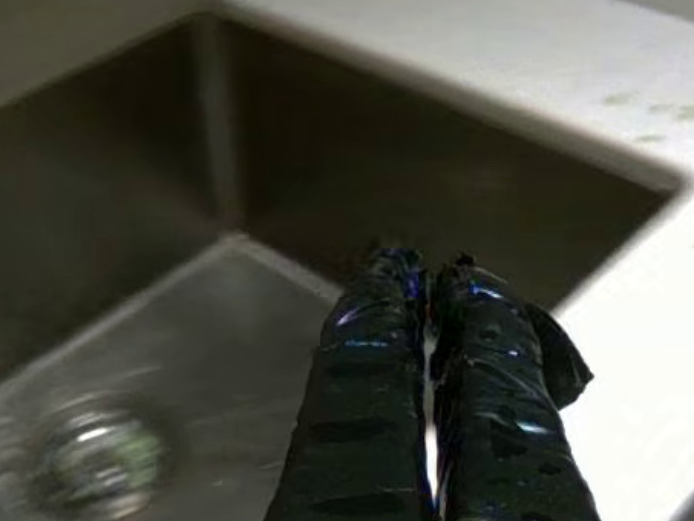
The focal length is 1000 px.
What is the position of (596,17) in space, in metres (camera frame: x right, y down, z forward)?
(0.167, -0.161, 0.697)

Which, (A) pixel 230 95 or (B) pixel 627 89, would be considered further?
(A) pixel 230 95

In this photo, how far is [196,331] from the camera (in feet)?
2.573

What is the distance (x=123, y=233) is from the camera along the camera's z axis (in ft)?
2.557

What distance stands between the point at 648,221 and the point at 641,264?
0.100 metres

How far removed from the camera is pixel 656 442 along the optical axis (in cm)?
40.7

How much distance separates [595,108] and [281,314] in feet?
0.997

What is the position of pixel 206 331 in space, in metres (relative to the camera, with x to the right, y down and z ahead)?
(-0.111, 0.057, 0.784)

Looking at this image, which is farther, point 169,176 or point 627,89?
point 169,176

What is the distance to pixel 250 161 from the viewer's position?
814mm

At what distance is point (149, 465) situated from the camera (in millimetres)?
689

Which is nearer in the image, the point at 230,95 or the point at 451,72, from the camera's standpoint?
the point at 451,72

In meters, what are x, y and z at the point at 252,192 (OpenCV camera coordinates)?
(-0.078, -0.054, 0.828)

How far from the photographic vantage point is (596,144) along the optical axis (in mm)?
591

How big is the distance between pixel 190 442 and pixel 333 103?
0.855 feet

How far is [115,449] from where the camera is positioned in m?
0.699

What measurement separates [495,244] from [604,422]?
0.273m

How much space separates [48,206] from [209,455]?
212 mm

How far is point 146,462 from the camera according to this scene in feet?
2.267

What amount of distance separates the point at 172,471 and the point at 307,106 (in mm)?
279

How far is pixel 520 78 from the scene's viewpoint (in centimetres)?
63.8
